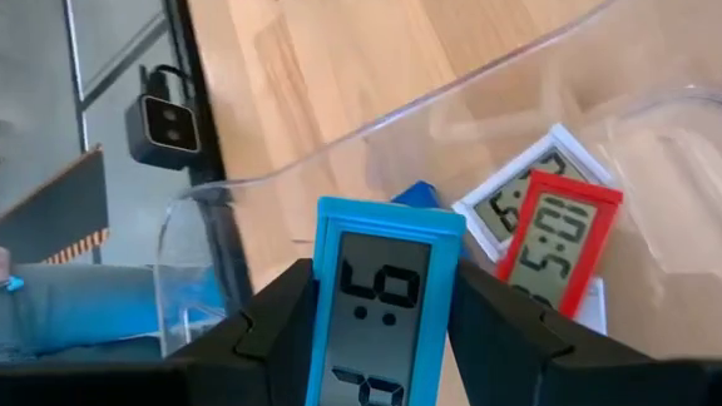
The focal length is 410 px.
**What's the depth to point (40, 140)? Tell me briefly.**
Approximately 228.0cm.

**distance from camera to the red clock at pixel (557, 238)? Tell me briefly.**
That's 17.1cm.

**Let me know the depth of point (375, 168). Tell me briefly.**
25.9cm.

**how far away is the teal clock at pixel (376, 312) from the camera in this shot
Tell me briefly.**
Roughly 9.4cm.

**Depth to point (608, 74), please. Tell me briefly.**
Depth: 20.1cm.

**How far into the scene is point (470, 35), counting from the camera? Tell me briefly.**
Point (470, 35) sits about 23.7cm away.

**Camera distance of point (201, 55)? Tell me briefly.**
35.9cm or so.

